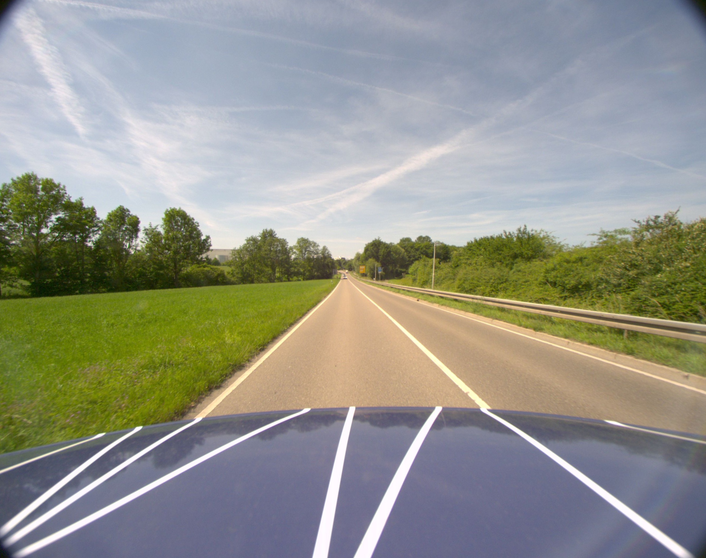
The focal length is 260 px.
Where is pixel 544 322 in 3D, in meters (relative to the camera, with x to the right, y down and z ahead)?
(5.63, 1.29, 7.54)

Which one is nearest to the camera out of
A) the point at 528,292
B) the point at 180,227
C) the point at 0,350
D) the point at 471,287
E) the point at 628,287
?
the point at 0,350

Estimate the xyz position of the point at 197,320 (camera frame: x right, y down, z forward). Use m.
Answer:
(-6.24, 1.67, 10.25)

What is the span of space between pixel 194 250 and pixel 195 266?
960 centimetres

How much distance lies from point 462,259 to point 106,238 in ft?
178

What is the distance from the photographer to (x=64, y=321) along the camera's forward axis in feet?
36.0

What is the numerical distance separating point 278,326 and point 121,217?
57.0m

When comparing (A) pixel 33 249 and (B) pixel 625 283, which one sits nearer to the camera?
(B) pixel 625 283

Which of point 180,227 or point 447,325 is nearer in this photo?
point 447,325

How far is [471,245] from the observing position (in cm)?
2550

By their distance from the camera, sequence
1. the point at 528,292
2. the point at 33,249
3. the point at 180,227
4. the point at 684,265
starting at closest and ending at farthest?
the point at 684,265
the point at 528,292
the point at 33,249
the point at 180,227

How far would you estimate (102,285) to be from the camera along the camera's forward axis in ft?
140

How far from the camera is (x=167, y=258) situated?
5325cm

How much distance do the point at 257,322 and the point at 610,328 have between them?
368 inches

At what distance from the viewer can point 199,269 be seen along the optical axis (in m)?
60.5

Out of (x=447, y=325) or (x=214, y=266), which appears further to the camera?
(x=214, y=266)

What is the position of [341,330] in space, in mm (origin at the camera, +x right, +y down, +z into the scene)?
(-370, 1618, 8002)

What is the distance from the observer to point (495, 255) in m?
19.5

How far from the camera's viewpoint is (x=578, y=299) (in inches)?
429

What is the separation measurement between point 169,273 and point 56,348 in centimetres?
5576

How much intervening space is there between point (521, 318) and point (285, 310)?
942cm

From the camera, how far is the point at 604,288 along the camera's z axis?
32.8 feet

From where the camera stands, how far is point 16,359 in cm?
505
